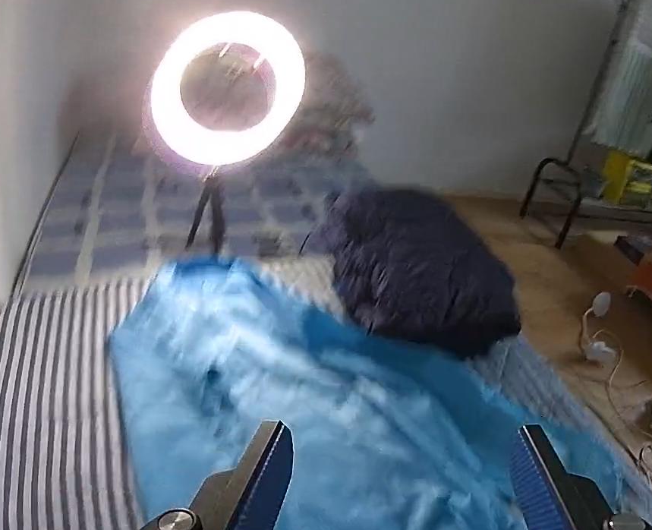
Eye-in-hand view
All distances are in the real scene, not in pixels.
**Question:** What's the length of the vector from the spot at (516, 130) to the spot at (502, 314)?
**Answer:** 182 cm

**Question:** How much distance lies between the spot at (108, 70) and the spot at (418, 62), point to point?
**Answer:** Estimated: 127 cm.

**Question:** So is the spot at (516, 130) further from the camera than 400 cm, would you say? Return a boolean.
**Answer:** false

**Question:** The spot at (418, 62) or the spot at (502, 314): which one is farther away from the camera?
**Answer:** The spot at (418, 62) is the farther one.

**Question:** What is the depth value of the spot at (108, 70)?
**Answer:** It's roughly 147 cm from the lens.

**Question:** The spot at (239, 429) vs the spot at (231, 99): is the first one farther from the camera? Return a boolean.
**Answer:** false

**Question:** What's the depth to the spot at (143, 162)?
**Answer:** Looks like 134 cm.

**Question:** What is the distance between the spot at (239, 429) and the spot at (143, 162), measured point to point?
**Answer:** Just about 103 cm.

